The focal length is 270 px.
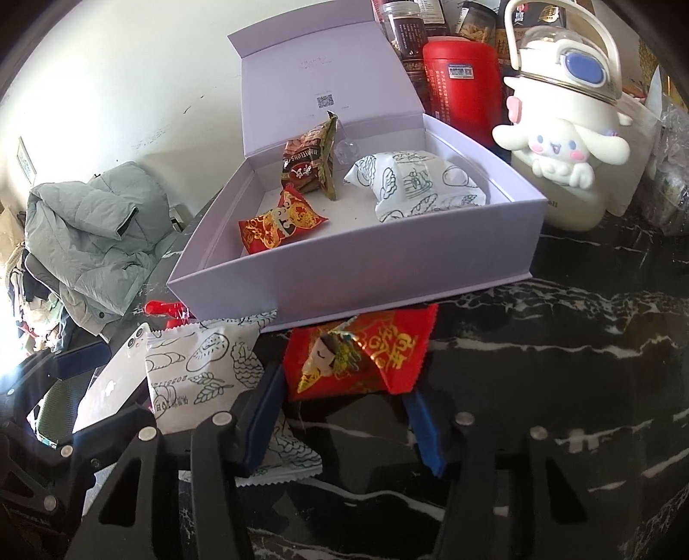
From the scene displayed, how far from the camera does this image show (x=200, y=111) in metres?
0.483

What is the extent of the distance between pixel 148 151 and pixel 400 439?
964mm

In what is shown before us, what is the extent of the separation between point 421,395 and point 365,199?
0.195 m

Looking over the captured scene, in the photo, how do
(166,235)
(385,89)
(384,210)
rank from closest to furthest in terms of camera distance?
(384,210) < (385,89) < (166,235)

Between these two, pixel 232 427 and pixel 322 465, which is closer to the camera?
pixel 232 427

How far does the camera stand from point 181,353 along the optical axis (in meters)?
0.121

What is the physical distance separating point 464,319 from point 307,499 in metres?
0.126

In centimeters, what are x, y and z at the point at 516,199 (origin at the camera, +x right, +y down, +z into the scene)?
(10.9, -6.2, 13.1)

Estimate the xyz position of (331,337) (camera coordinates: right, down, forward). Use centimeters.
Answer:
(-0.5, 1.8, 11.8)

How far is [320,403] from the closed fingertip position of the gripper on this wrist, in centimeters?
2.2

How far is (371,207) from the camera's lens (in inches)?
8.80

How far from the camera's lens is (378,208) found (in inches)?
6.57

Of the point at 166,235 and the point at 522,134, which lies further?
the point at 166,235

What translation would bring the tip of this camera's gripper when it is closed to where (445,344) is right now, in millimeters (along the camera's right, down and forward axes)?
(54, -12, 3)

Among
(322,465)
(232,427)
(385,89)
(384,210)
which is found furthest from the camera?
(385,89)

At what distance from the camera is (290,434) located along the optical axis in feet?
0.374

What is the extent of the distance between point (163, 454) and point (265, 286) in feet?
0.322

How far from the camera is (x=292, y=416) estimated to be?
12.8cm

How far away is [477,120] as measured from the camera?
0.241m

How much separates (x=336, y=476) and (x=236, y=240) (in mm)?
205

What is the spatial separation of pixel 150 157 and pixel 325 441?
3.079 ft

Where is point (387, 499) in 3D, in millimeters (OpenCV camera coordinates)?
(20, 88, 91)

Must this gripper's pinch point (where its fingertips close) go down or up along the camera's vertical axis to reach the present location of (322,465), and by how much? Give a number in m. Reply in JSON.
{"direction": "down", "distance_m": 0.043}

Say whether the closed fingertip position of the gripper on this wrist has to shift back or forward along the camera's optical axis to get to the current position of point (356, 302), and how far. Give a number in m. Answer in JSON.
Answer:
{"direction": "forward", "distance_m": 0.023}

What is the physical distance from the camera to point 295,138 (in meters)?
0.265

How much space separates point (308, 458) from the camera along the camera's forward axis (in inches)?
4.07

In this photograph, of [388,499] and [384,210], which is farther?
[384,210]
